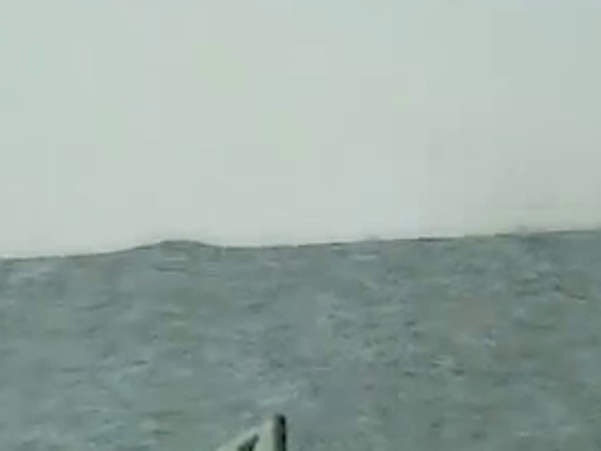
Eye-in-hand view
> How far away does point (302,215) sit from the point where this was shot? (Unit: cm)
50.0 cm
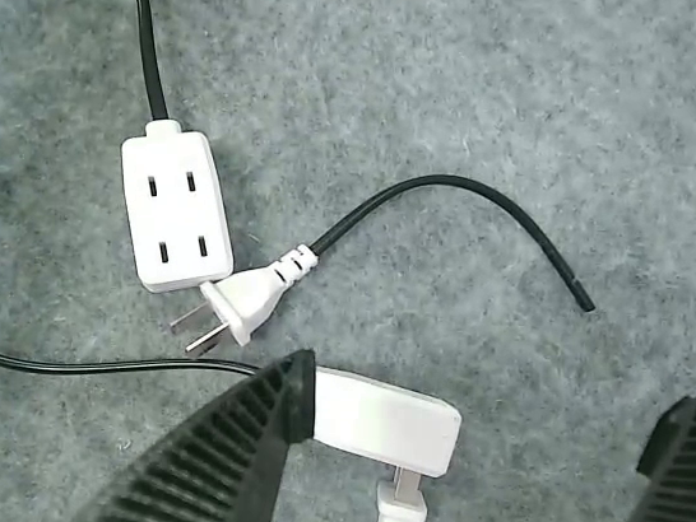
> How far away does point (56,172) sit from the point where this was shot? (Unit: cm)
20.7 cm
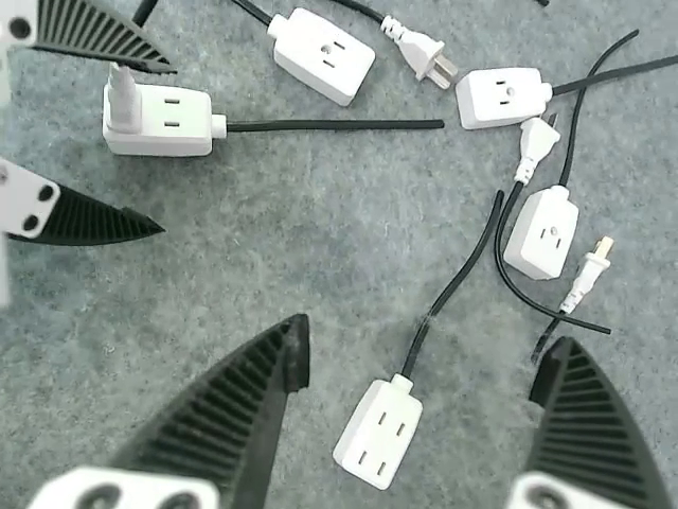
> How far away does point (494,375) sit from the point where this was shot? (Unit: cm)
29.2 cm
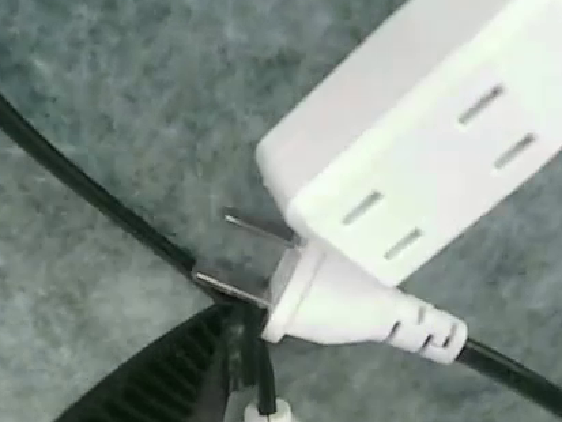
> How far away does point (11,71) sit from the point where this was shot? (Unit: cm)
10.7 cm
